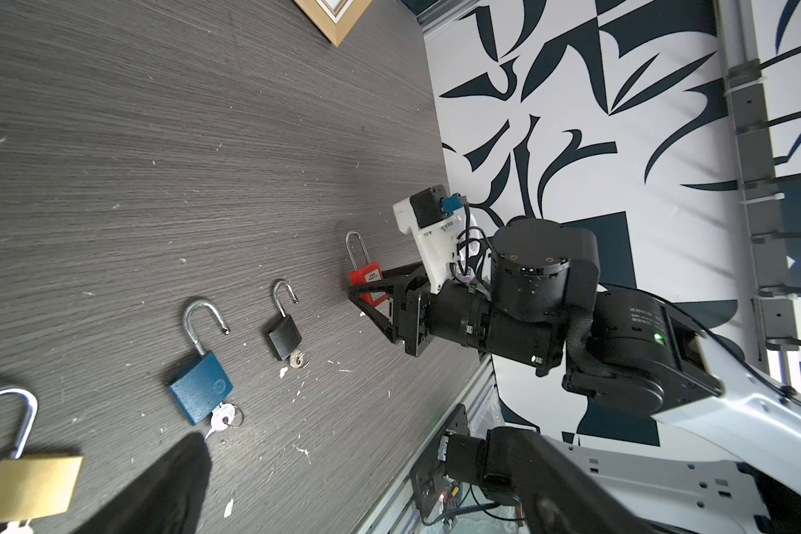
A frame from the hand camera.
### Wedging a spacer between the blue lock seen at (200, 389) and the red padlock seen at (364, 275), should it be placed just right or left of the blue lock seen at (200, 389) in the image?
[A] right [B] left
A

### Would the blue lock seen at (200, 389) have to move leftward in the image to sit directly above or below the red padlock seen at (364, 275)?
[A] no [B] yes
A

